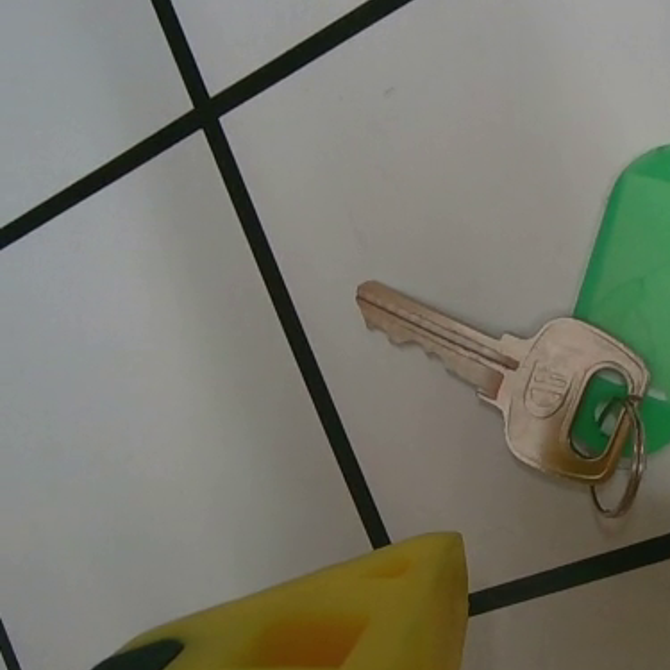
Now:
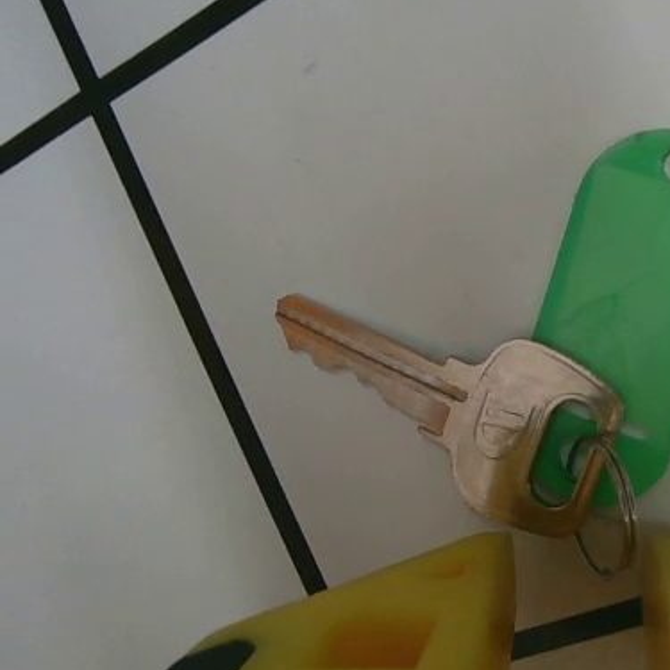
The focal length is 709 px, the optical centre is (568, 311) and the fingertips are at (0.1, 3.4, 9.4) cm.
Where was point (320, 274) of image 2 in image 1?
[394, 263]
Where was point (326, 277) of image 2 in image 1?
[398, 266]
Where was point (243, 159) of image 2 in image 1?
[331, 167]
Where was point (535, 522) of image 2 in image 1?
[575, 471]
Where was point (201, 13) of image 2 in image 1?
[300, 44]
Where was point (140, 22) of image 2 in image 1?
[247, 51]
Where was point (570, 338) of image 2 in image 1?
[605, 316]
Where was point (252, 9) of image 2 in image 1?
[344, 42]
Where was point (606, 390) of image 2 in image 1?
[635, 359]
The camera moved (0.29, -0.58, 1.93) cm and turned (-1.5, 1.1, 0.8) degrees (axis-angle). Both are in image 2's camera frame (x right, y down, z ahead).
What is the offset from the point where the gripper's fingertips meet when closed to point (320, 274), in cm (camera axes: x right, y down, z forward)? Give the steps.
In image 1: (394, 263)
Lens distortion: small
Without the rotation = (394, 263) rotated by (1.5, -1.1, -0.8) degrees = (378, 247)
Shift in x = 378 − 320 = 58 px
Pixels from centre = 378 − 568 = -190 px
Depth = (focal length × move right − pixels from centre × move ahead) / shift = (709 × 0.29 − (-190) × 1.93) / 58 = (205.61 − (-366.7)) / 58 = 572.31 / 58 = 9.9 cm
Right of the camera = (x − centre x) × depth / focal length = (320 − 568) × 9.9 / 709 = -3.5 cm
Down from the camera = (y − centre y) × depth / focal length = (274 − 311) × 9.9 / 709 = -0.5 cm
From the fingertips = (right, down, depth) − fingertips = (-3.5, -0.5, 9.9) − (0.1, 3.4, 9.4) = (-3.6, -3.9, 0.5) cm
Would closing now pinch that exact spot? no
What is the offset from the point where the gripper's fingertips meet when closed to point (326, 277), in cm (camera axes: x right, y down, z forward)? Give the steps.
In image 1: (398, 266)
Lens distortion: small
Without the rotation = (398, 266) rotated by (1.5, -1.1, -0.8) degrees = (382, 250)
Shift in x = 382 − 326 = 56 px
Pixels from centre = 382 − 568 = -186 px
Depth = (focal length × move right − pixels from centre × move ahead) / shift = (709 × 0.29 − (-186) × 1.93) / 56 = (205.61 − (-358.98)) / 56 = 564.59 / 56 = 10.1 cm
Right of the camera = (x − centre x) × depth / focal length = (326 − 568) × 10.1 / 709 = -3.4 cm
Down from the camera = (y − centre y) × depth / focal length = (277 − 311) × 10.1 / 709 = -0.5 cm
From the fingertips = (right, down, depth) − fingertips = (-3.4, -0.5, 10.1) − (0.1, 3.4, 9.4) = (-3.5, -3.9, 0.7) cm
Would closing now pinch that exact spot? no
